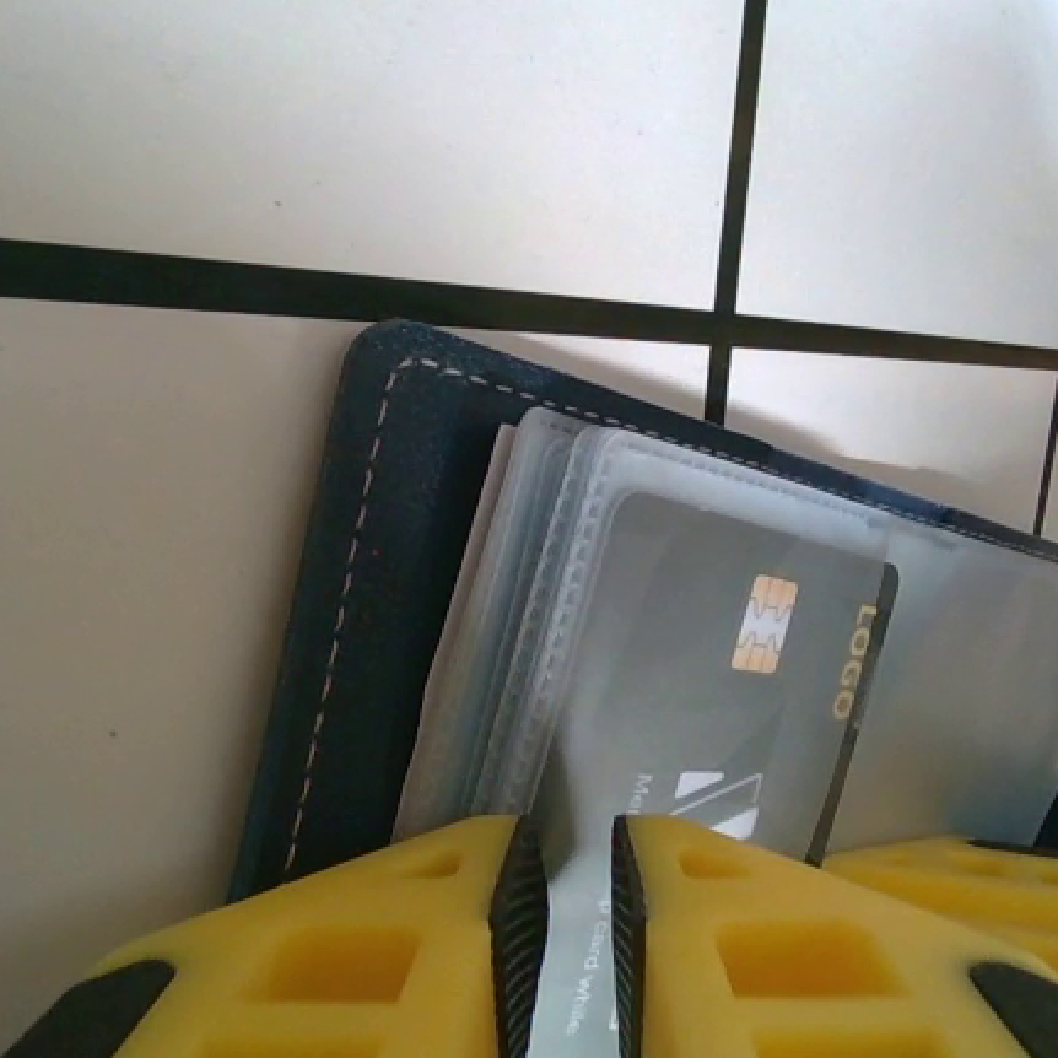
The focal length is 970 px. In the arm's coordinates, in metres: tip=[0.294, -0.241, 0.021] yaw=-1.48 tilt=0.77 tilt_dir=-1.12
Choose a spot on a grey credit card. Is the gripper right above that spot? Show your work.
Grey credit card: at (720, 695)
Spot straight below the gripper: (551, 846)
Error right in the picture ≈ 0.023 m
Error up in the picture ≈ 0.010 m
Picture right, in the arm's axes = (cos(yaw), sin(yaw)) = (cos(-1.48), sin(-1.48)) = (0.091, -0.996)
Picture up, in the arm's axes = (-sin(yaw), cos(yaw)) = (0.996, 0.091)
Move = error right · picture right + error up · picture up = 0.023 · (0.091, -0.996) + 0.010 · (0.996, 0.091) = (0.012, -0.022) m
Target = tip + move = (0.294, -0.241) + (0.012, -0.022) = (0.306, -0.263) m
Distance to move = √(0.012² + (-0.022)²) = 0.025 m
Lined up (within 0.02 m)? 0.025 ≥ 0.02, so no
